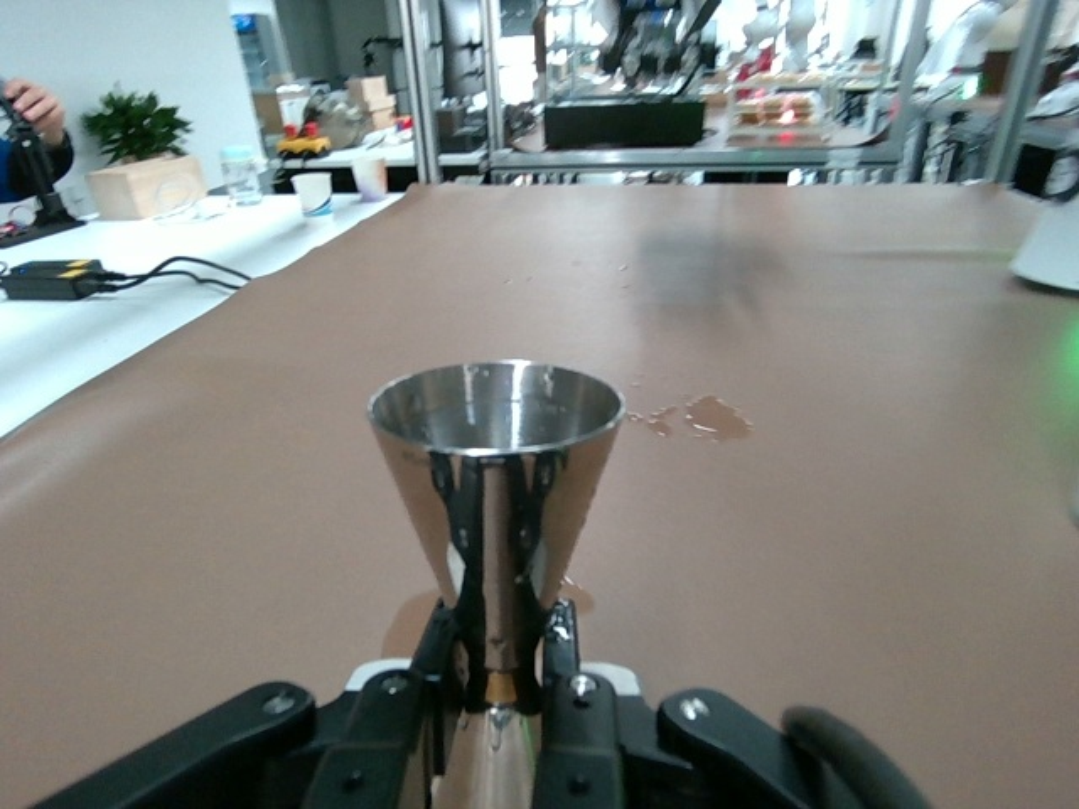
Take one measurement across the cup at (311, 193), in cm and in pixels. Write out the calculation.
Physical span: about 7.8 cm
Edge pixels: (311, 172), (311, 216)
Span in the image = 216 - 172 = 44 px
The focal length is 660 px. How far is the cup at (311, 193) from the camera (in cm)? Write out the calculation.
Depth = focal length * physical span / span in the image = 660 * 7.8 / 44 = 117.0 cm
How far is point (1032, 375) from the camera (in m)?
0.554
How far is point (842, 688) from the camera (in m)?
0.289
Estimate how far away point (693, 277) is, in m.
0.820
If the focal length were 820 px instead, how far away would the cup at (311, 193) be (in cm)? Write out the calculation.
Depth = focal length * physical span / span in the image = 820 * 7.8 / 44 = 145.4 cm
